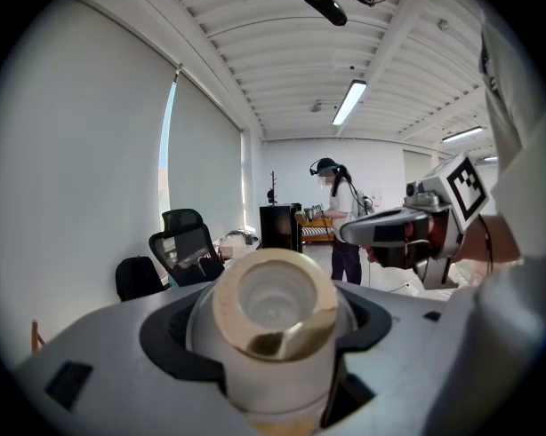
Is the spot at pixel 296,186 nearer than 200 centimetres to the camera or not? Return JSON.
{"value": false}

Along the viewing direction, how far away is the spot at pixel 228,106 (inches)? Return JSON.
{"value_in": 68.2}

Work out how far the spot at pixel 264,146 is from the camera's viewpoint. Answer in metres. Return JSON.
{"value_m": 3.544}

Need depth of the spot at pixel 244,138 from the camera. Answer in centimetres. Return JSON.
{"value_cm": 261.0}

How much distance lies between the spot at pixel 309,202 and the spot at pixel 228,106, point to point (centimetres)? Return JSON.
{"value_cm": 285.8}

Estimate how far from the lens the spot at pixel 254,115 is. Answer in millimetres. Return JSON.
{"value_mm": 2524}

